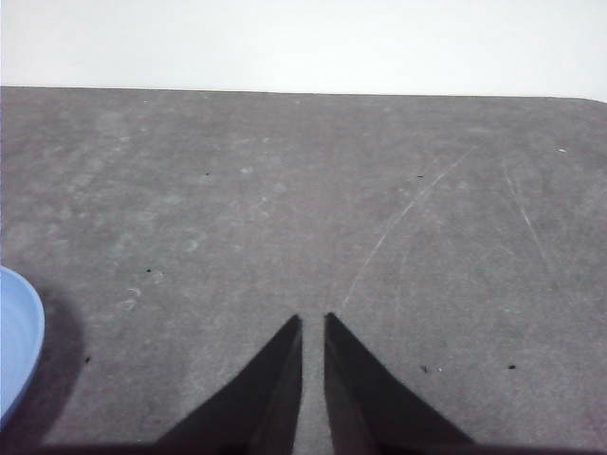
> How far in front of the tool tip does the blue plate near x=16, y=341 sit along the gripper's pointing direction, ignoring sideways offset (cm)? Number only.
10.5
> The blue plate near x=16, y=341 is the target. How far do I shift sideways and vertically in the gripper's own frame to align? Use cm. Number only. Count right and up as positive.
-17.3, -8.1
